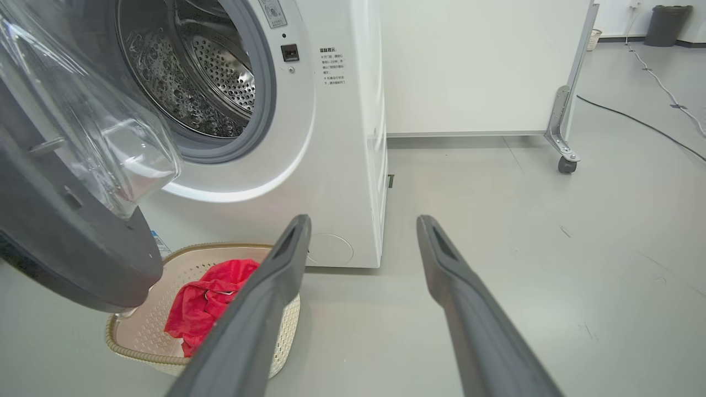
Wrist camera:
[INFO] nearest to cam (the surface at <233, 17>|the surface at <543, 144>): surface at <233, 17>
[INFO] the surface at <643, 358> or the surface at <506, 168> in front: surface at <643, 358>
[INFO] the surface at <401, 34> camera range (cm): 79.7
[INFO] distance the surface at <464, 117> to the surface at <401, 34> (cm): 33.4
[INFO] viewer distance to the surface at <387, 60> (cm): 84.7
